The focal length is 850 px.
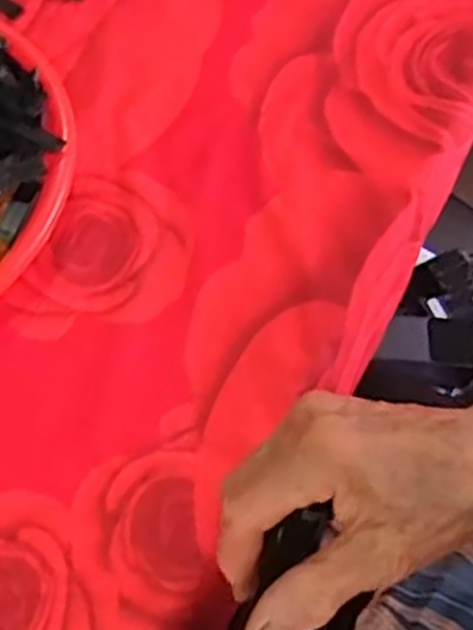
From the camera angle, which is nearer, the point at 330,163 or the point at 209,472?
the point at 209,472

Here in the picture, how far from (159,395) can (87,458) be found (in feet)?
0.149

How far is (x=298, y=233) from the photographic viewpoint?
0.469 metres

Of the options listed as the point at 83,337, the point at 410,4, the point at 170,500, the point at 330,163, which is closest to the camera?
the point at 170,500

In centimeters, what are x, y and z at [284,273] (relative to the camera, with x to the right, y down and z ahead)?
(2.7, -2.3, 45.8)

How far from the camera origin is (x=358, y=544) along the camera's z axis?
31.5 centimetres

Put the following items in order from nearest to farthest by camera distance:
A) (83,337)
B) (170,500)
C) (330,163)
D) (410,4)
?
(170,500), (83,337), (330,163), (410,4)

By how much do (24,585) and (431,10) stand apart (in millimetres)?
433

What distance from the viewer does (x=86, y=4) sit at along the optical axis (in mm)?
555

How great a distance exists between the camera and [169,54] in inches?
21.03

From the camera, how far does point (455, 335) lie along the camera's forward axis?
0.855 metres

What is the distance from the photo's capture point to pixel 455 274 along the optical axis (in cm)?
89.2

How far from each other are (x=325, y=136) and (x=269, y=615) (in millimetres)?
289

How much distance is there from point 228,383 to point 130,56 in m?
0.232

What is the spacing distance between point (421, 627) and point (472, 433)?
9.2 cm

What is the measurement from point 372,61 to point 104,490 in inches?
12.43

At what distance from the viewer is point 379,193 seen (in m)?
0.480

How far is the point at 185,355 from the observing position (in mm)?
440

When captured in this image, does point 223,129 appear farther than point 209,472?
Yes

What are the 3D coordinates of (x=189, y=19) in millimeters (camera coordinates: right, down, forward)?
(-30, -193, 545)

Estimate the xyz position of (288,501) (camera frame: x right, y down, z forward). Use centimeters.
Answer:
(1.9, 6.8, 31.3)

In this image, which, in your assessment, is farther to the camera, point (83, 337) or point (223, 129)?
point (223, 129)

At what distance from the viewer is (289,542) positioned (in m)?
0.339
